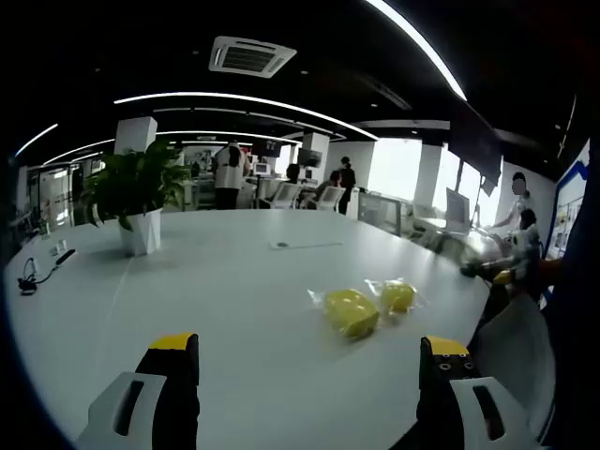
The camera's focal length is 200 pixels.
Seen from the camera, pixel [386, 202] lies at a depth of 1.606 metres.
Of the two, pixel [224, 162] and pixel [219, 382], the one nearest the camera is pixel [219, 382].
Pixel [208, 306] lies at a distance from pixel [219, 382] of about 0.164 metres.
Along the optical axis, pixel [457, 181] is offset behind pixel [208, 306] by 0.561 metres.
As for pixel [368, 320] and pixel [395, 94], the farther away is pixel [395, 94].
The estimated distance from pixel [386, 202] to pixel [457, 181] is 0.751 metres.
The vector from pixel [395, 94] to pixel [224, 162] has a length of 3.114 metres.
